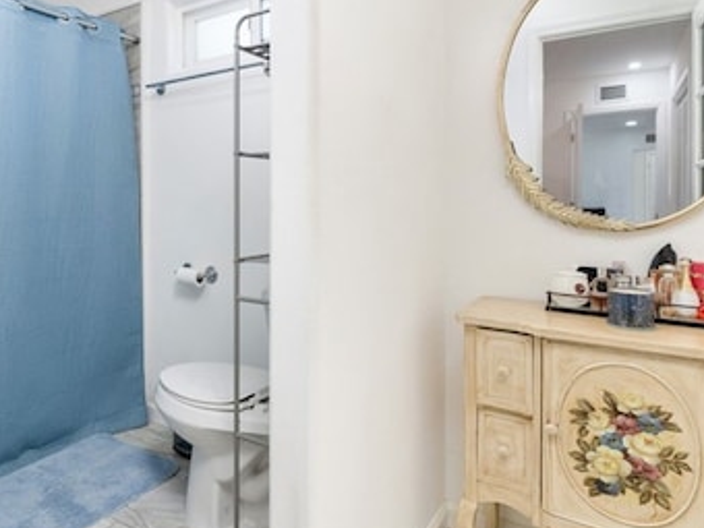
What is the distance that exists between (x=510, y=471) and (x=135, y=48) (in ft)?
7.73

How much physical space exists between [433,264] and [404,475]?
0.63 m

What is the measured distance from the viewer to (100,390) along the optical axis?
2287 mm

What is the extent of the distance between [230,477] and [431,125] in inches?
51.3

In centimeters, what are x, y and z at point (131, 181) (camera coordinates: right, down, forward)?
(-113, -42, 236)

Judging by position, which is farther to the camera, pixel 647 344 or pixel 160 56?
pixel 160 56

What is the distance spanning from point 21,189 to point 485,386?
193 centimetres

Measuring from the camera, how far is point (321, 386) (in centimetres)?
105

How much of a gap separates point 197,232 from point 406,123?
4.13 ft

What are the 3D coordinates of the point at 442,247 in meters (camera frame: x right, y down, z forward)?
(0.27, -0.06, 1.74)

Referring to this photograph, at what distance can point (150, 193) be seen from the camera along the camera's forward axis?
2.41 metres

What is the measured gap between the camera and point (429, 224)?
163cm

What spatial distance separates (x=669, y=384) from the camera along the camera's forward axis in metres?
1.27

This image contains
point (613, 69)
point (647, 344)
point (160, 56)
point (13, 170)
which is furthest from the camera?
point (160, 56)

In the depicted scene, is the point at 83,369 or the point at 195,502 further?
the point at 83,369

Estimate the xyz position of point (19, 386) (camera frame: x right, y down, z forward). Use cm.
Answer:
(-143, 52, 195)

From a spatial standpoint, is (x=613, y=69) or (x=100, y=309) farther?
(x=100, y=309)

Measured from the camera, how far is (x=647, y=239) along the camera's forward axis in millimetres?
1562

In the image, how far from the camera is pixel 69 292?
7.04 ft

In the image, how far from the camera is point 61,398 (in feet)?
6.93

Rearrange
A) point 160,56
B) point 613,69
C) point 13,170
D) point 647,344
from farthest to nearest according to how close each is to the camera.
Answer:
point 160,56 > point 13,170 > point 613,69 > point 647,344

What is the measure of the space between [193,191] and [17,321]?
961mm

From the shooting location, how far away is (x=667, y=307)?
56.4 inches
